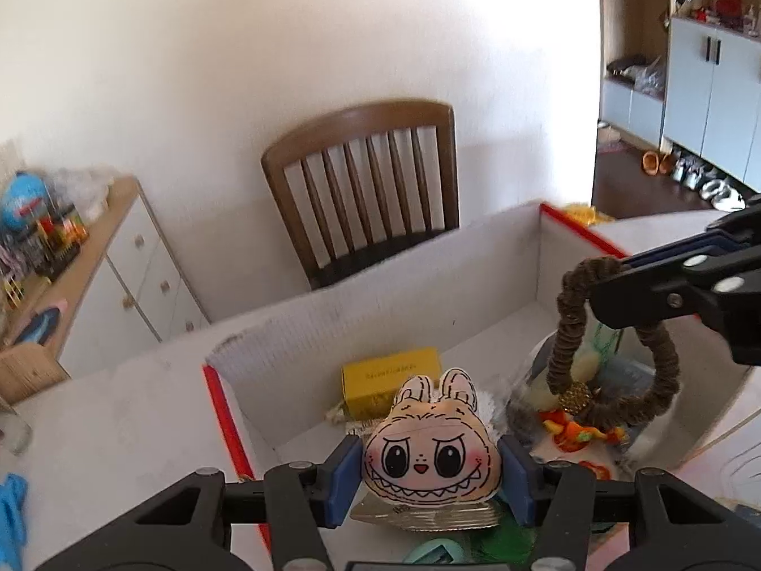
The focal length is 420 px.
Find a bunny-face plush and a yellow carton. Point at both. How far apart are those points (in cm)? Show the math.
Bunny-face plush: pixel (432, 452), depth ≈ 13.5 cm
Yellow carton: pixel (372, 383), depth ≈ 29.0 cm
Gap across the image ≈ 4.1 cm
Depth gap = 29.0 - 13.5 = 15.5 cm
Distance = √(gap across the image² + depth gap²) = √(4.1² + 15.5²) = 16.0 cm
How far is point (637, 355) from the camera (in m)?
0.289
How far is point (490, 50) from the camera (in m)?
0.878
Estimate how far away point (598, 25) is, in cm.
87.7
